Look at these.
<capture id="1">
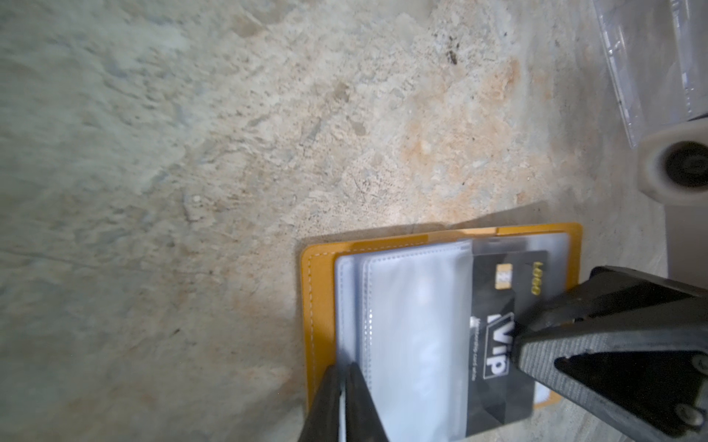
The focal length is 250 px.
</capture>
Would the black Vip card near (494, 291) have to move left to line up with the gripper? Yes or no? Yes
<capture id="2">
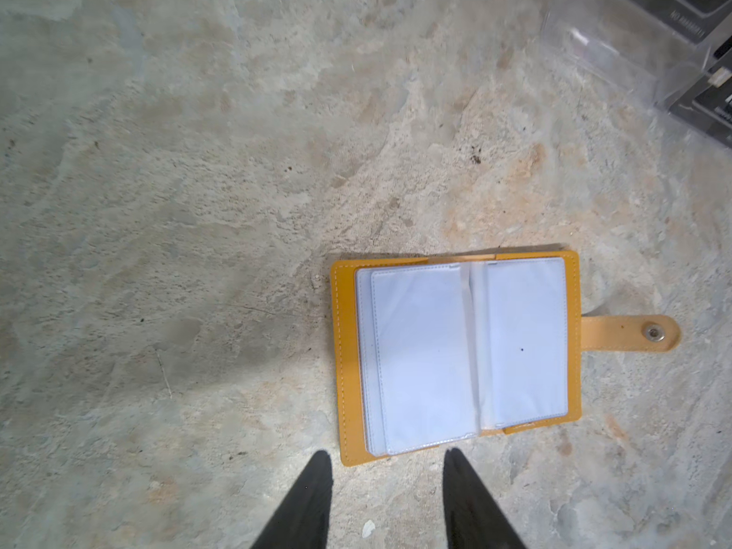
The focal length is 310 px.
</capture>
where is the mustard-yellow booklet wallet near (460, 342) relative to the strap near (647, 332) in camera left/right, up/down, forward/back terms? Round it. Left by 11 cm; down by 1 cm; back by 0 cm
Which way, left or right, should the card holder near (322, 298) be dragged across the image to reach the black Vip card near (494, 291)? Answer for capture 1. Right
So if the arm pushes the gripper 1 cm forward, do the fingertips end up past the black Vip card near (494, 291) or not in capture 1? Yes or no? No
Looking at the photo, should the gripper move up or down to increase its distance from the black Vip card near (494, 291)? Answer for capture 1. Down
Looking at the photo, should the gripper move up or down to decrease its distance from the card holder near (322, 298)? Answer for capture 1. Up
